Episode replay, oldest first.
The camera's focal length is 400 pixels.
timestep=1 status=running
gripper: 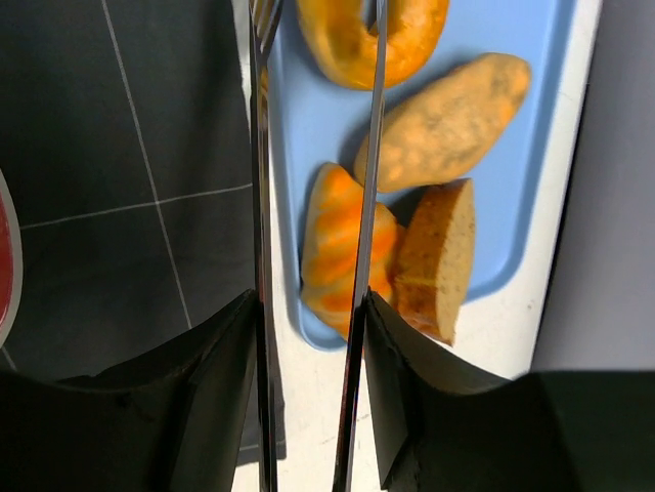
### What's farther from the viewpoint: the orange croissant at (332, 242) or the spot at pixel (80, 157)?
The orange croissant at (332, 242).

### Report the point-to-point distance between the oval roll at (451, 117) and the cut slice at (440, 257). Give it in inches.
3.2 in.

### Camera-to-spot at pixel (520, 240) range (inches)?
14.0 in.

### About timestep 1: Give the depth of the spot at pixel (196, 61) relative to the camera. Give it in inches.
7.7 in.

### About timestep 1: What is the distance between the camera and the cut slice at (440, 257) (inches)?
8.8 in.

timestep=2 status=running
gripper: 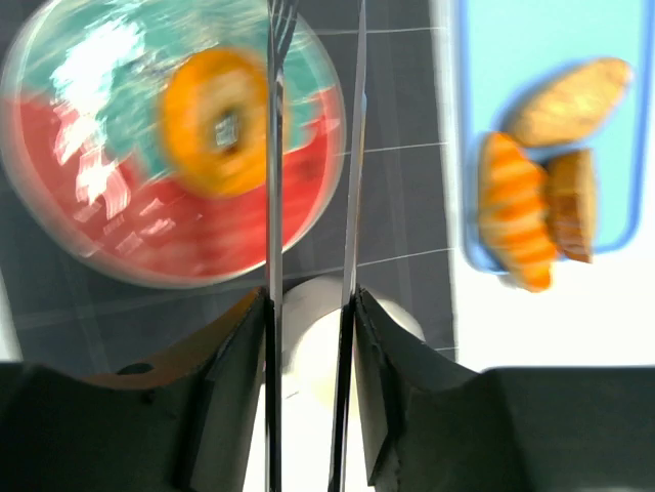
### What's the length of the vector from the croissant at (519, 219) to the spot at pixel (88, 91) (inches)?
13.4 in.

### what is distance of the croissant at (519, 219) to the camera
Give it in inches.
13.3 in.

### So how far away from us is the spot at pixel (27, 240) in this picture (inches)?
10.9 in.

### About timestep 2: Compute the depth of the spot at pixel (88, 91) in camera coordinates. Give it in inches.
10.5 in.

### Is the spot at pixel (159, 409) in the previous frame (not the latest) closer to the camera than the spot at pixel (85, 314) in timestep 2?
Yep.

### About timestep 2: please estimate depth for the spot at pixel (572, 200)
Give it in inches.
12.7 in.

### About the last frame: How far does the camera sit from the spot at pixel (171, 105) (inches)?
10.1 in.

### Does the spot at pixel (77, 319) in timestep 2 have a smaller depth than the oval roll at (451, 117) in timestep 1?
Nope.

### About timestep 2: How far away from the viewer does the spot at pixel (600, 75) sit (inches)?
14.0 in.

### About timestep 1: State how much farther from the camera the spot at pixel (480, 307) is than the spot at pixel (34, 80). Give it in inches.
8.1 in.

